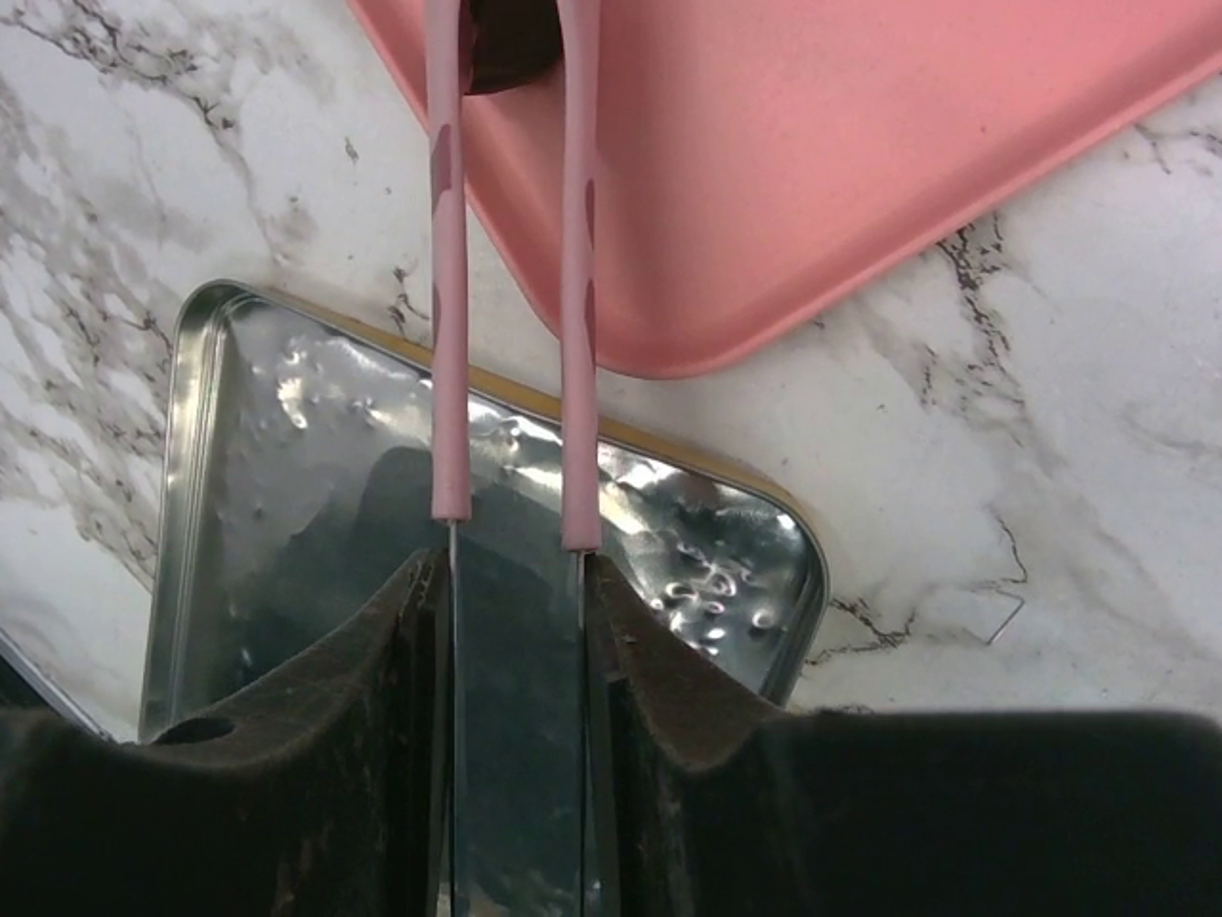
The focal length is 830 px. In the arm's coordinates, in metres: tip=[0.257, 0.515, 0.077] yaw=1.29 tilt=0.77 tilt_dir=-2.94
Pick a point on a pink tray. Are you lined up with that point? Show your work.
Pink tray: pixel (821, 128)
Where the gripper would land if lowered straight down: (620, 501)
Gap right in the image ≈ 0.042 m
Gap up in the image ≈ 0.080 m
Image right, in the arm's axes = (cos(yaw), sin(yaw)) = (cos(1.29), sin(1.29)) = (0.277, 0.961)
Image up, in the arm's axes = (-sin(yaw), cos(yaw)) = (-0.961, 0.277)
Move = gap right · image right + gap up · image up = 0.042 · (0.277, 0.961) + 0.080 · (-0.961, 0.277) = (-0.065, 0.063) m
Target = tip + move = (0.257, 0.515) + (-0.065, 0.063) = (0.192, 0.578) m
Length of the move = √((-0.065)² + 0.063²) = 0.091 m
Lined up (within 0.02 m)? 0.091 ≥ 0.02, so no
